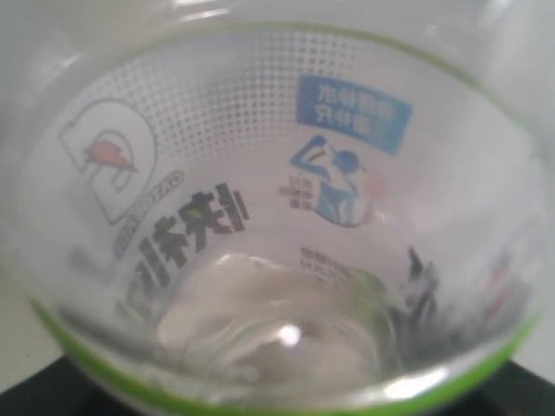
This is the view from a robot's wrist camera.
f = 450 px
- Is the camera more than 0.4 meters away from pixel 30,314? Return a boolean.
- False
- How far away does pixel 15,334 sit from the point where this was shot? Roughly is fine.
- ~0.16 meters
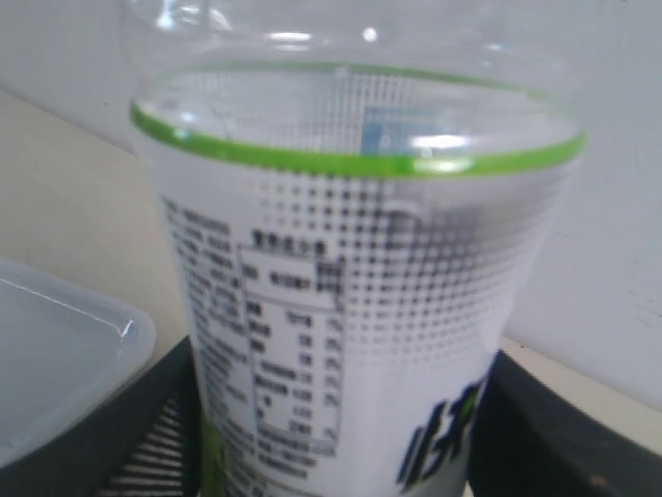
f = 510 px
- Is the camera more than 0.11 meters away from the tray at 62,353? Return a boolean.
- True
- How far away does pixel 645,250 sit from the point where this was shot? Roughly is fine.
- ~0.23 meters
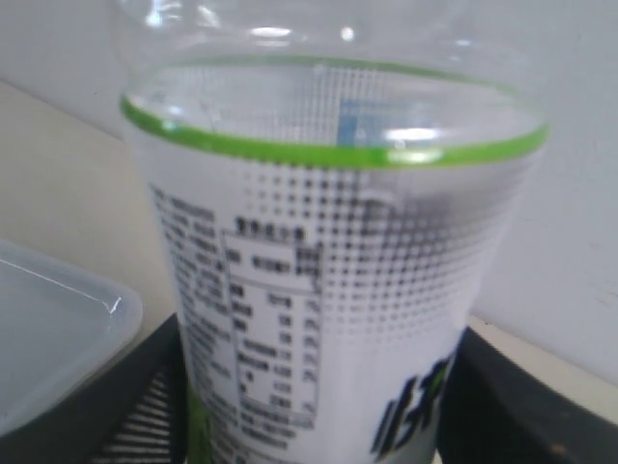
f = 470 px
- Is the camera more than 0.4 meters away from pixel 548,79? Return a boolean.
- False
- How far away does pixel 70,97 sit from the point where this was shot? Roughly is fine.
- ~0.49 meters
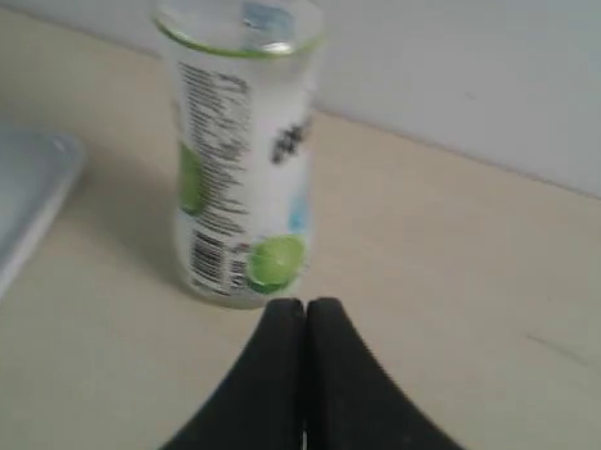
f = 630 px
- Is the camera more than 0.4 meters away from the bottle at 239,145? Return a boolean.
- False
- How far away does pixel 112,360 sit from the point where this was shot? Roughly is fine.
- ~0.30 meters
